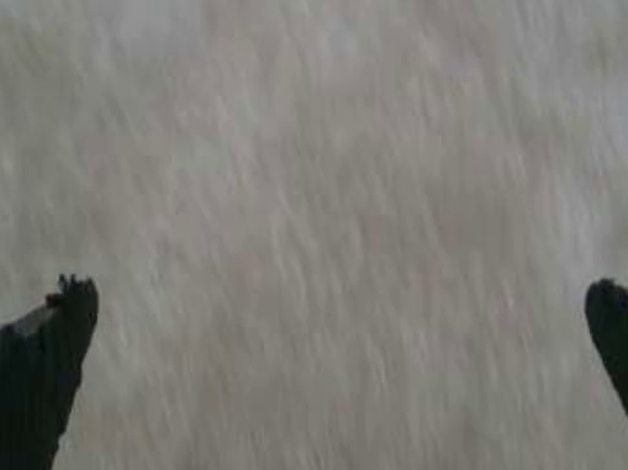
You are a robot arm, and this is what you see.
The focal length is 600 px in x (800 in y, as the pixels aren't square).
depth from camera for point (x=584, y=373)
approximately 26.9 cm

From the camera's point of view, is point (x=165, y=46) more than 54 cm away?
no

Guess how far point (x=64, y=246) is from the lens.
approximately 25.3 cm

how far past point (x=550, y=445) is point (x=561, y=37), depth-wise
approximately 7.6 cm

